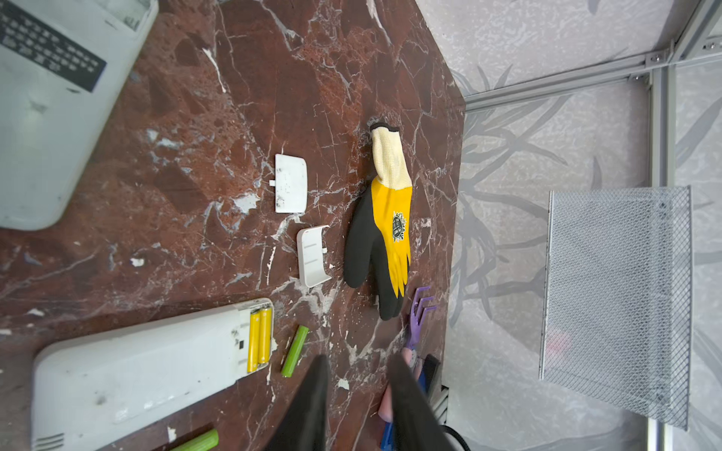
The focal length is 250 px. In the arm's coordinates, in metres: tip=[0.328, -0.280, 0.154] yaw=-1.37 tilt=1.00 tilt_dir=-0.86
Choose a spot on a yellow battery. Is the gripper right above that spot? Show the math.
Yellow battery: at (267, 318)
Where the gripper would land: (192, 297)
Offset right in the image ≈ 0.050 m
Offset up in the image ≈ -0.027 m
Image right, in the arm's axes = (cos(yaw), sin(yaw)) = (cos(-1.37), sin(-1.37)) = (0.199, -0.980)
Image up, in the arm's axes = (-sin(yaw), cos(yaw)) = (0.980, 0.199)
Move = offset right × image right + offset up × image up = 0.050 × (0.199, -0.980) + (-0.027) × (0.980, 0.199) = (-0.017, -0.054) m
New position = tip + move = (0.328, -0.280) + (-0.017, -0.054) = (0.311, -0.334) m
Distance to move = √((-0.017)² + (-0.054)²) = 0.057 m
Lined up (within 0.02 m)? 0.057 ≥ 0.02, so no
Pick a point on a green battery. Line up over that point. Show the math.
Green battery: at (291, 359)
Where the gripper would land: (192, 297)
Offset right in the image ≈ 0.080 m
Offset up in the image ≈ -0.075 m
Image right, in the arm's axes = (cos(yaw), sin(yaw)) = (cos(-1.37), sin(-1.37)) = (0.199, -0.980)
Image up, in the arm's axes = (-sin(yaw), cos(yaw)) = (0.980, 0.199)
Move = offset right × image right + offset up × image up = 0.080 × (0.199, -0.980) + (-0.075) × (0.980, 0.199) = (-0.058, -0.093) m
New position = tip + move = (0.328, -0.280) + (-0.058, -0.093) = (0.270, -0.373) m
Distance to move = √((-0.058)² + (-0.093)²) = 0.110 m
Lined up already (within 0.02 m)? 0.110 ≥ 0.02, so no
